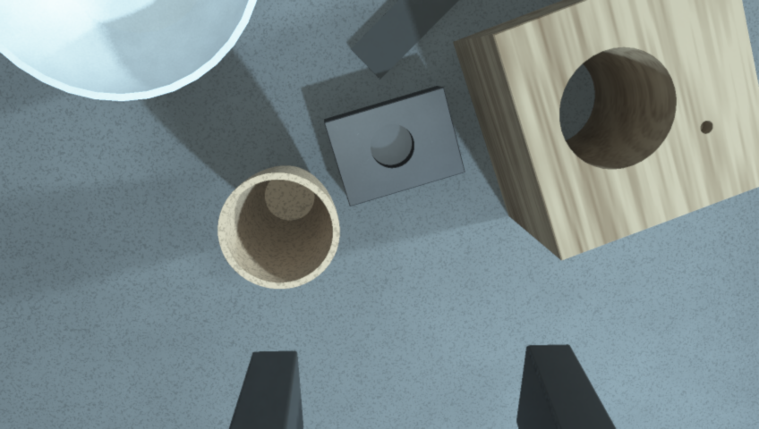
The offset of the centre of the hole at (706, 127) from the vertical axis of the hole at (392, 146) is 124mm.
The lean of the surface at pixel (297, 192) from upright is 90 degrees.
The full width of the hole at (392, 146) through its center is 22mm.
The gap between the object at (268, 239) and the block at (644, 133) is 82mm.
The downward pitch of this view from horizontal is 75 degrees.
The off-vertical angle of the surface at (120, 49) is 47 degrees.
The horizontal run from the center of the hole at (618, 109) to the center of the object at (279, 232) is 146mm.
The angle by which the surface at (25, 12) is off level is 54 degrees.
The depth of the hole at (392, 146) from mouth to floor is 11mm.
